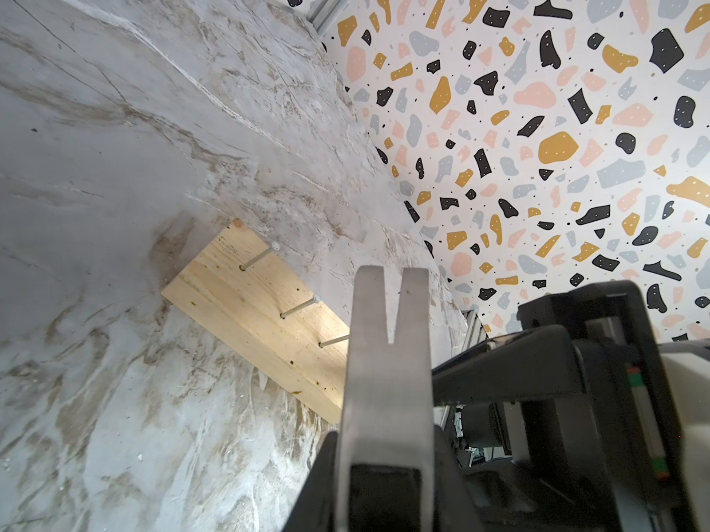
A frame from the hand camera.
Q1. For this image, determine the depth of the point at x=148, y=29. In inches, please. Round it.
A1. 13 in

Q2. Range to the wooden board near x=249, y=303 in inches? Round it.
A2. 10 in

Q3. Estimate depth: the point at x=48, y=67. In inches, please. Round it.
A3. 10 in

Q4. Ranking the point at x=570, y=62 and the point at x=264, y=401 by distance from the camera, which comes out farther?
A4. the point at x=570, y=62

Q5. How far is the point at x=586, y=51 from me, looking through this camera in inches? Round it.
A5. 20 in

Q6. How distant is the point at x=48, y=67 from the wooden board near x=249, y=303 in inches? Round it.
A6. 9 in

